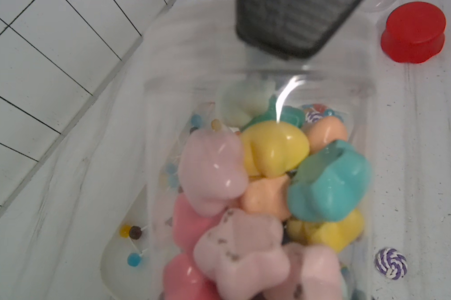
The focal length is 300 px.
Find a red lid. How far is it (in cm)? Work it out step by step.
Pixel: (411, 40)
Edge pixels: (411, 62), (415, 1)
Size in pixels = √((415 − 411)² + (62 − 1)²) = 61 px
True size ≈ 7.0 cm
Depth = focal length × true size ÷ size in pixels = 300 × 7.0 ÷ 61 = 34.4 cm
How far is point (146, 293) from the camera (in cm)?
31.7
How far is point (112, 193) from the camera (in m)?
0.385
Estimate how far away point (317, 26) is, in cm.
5.2
